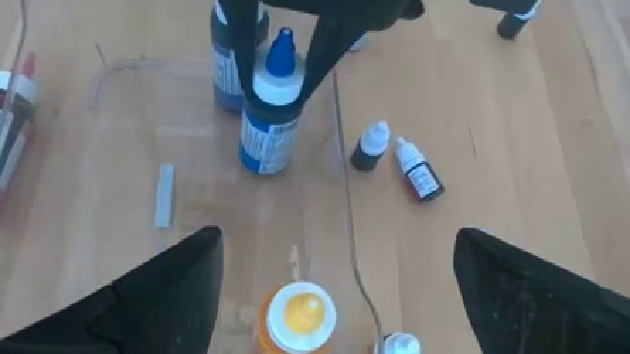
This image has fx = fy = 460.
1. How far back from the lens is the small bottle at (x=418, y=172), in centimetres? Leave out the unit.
31.4
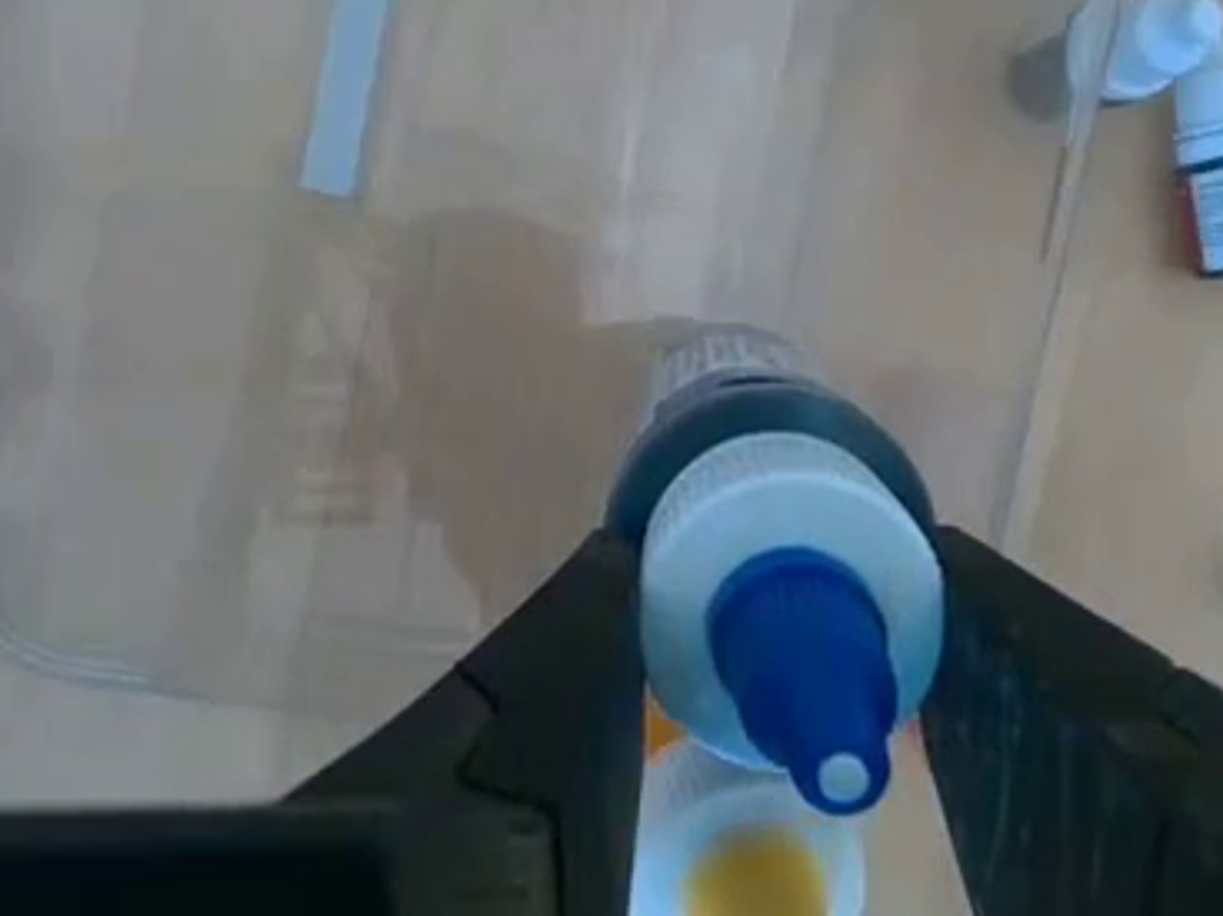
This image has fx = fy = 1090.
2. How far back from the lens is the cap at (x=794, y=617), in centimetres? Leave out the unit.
8.3
